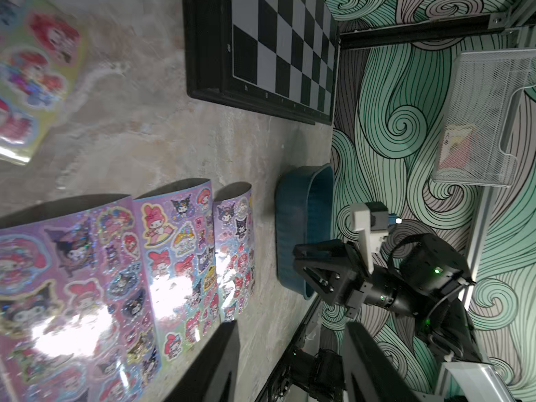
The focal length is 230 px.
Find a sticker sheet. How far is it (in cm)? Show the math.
Pixel: (232, 218)
Opposite edges: (232, 198), (237, 315)
Apparent span = √((237 − 232)² + (315 − 198)²) = 117 px
Physical span ≈ 17.0 cm
Depth = focal length × physical span / apparent span = 230 × 17.0 / 117 = 33.4 cm
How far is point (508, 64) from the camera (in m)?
0.485
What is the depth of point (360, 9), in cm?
54.4
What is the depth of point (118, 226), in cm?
17.8
